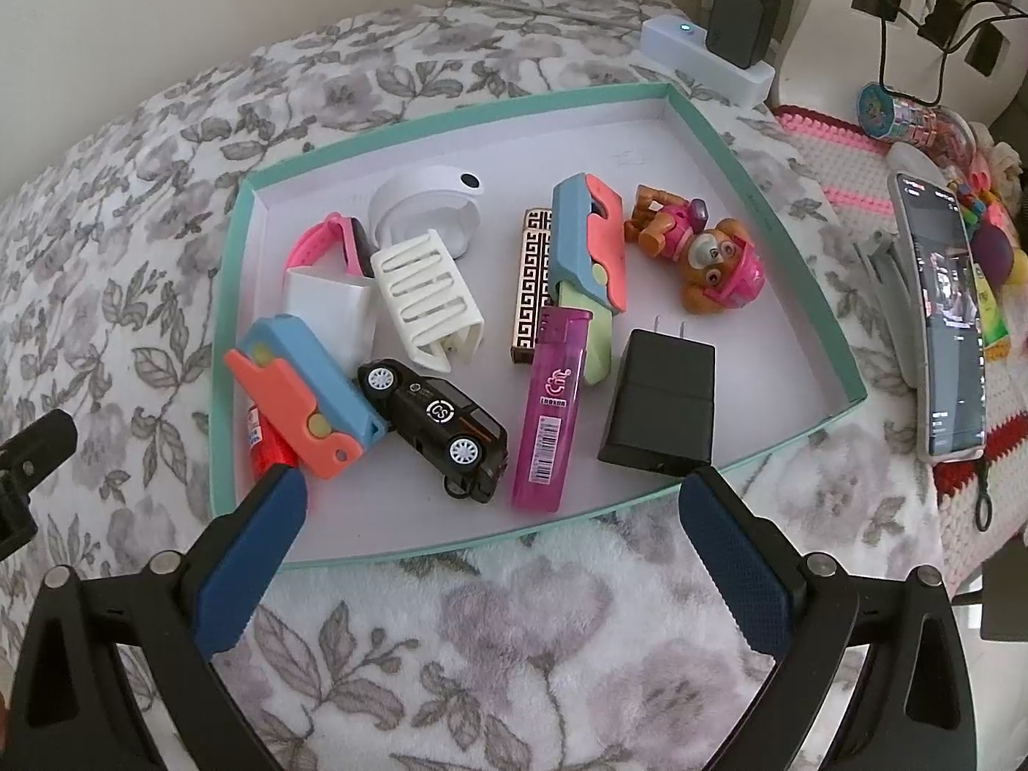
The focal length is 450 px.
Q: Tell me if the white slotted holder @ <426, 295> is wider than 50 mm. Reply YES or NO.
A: NO
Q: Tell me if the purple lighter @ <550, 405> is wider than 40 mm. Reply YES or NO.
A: NO
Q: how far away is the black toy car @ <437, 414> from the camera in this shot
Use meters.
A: 0.166 m
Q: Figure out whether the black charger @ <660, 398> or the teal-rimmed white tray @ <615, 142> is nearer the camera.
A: the black charger
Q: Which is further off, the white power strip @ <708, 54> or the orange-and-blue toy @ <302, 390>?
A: the white power strip
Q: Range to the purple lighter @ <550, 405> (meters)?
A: 0.167 m
